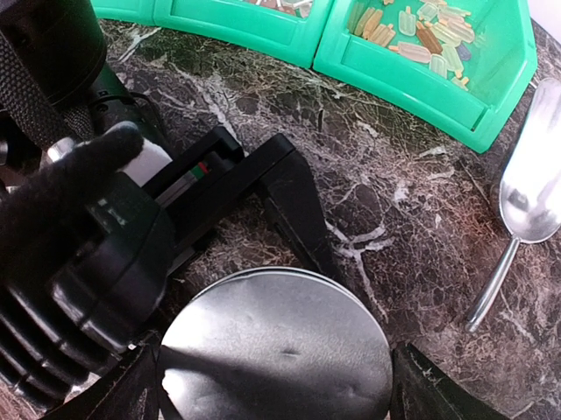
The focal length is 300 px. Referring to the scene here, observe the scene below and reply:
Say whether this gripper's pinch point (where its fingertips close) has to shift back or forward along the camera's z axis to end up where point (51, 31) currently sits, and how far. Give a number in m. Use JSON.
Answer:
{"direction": "back", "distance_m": 0.023}

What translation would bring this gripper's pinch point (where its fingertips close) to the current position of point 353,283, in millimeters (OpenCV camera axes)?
(47, -9, 73)

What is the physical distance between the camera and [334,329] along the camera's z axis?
90mm

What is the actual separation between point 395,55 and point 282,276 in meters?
0.138

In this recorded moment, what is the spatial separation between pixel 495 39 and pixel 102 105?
0.256 m

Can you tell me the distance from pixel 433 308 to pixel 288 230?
0.116 meters

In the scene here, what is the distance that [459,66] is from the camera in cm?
19.0

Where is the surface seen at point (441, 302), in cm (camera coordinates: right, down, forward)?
(10.5, 5.7, 16.2)

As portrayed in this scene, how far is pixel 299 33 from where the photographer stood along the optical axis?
154 mm

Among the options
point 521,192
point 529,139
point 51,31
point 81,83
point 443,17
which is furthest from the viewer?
point 443,17

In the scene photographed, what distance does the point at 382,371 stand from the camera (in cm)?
8.6

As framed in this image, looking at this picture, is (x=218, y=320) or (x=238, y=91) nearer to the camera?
(x=218, y=320)

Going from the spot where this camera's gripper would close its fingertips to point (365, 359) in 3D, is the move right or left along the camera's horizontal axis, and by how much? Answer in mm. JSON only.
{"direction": "right", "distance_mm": 30}

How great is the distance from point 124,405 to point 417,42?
281 mm

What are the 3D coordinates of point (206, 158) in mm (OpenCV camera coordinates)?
(-25, -20, 112)

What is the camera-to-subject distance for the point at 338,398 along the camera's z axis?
0.084 meters

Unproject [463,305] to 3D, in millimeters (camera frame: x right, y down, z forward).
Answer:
(123, 61, 160)

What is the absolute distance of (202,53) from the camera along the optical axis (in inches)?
8.00

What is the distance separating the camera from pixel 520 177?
0.151 m

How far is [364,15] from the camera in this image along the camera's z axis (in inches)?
7.32

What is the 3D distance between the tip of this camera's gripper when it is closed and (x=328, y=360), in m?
0.019

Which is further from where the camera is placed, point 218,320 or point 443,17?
point 443,17

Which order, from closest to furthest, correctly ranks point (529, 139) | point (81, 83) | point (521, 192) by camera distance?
point (81, 83), point (529, 139), point (521, 192)

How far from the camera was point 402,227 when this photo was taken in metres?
0.172

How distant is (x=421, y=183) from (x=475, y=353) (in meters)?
0.121

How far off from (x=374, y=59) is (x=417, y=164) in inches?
2.90

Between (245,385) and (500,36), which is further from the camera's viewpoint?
(500,36)
